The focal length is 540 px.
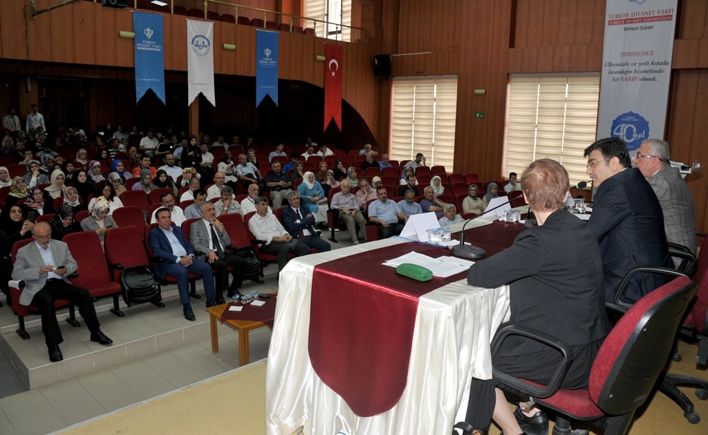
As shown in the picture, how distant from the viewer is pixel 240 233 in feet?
20.7

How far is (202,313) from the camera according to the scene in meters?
5.39

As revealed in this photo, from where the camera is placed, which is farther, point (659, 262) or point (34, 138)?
point (34, 138)

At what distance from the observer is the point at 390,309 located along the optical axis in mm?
2088

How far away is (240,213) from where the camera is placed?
22.1 feet

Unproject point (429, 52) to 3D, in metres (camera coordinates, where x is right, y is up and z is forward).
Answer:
(1.87, 4.08, 13.25)

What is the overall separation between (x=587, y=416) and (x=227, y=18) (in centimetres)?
1374

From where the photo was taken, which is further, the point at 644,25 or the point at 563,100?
the point at 563,100

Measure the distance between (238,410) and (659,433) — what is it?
2101 millimetres

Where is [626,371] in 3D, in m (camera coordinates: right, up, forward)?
(0.96, -0.55, 1.90)

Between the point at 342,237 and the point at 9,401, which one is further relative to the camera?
the point at 342,237

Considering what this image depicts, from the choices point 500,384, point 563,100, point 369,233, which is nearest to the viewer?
point 500,384

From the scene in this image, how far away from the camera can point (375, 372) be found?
7.12 feet

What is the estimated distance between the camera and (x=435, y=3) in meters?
13.1

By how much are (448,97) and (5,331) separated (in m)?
10.7

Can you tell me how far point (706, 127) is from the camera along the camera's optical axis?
30.8 feet

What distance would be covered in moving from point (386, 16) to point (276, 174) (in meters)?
6.92

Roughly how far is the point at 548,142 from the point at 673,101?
247cm

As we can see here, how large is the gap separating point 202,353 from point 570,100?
9.30 metres

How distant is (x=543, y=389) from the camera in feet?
6.69

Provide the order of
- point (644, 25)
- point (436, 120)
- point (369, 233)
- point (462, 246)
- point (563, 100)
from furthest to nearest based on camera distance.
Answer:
point (436, 120)
point (563, 100)
point (644, 25)
point (369, 233)
point (462, 246)

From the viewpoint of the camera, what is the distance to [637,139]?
965cm

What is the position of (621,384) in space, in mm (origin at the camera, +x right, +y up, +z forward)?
(957, -599, 1920)
